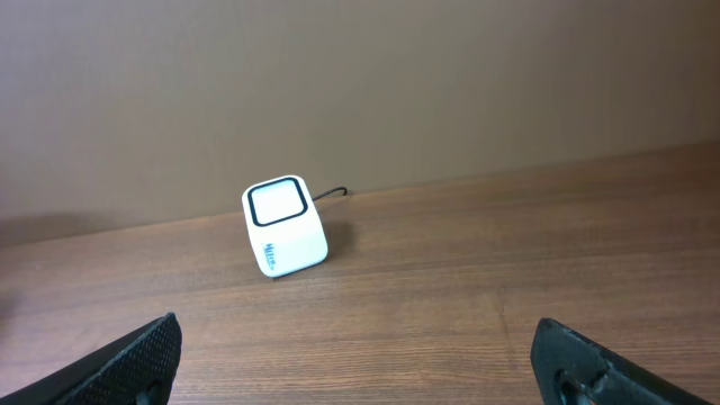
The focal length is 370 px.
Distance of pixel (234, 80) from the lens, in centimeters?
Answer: 57.8 cm
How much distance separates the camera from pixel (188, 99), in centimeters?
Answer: 60.0 cm
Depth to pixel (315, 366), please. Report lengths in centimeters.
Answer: 32.5 cm
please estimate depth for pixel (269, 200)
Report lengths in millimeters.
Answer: 490 mm
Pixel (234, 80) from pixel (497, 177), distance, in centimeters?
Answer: 45.2 cm
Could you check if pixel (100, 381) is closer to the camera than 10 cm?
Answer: yes
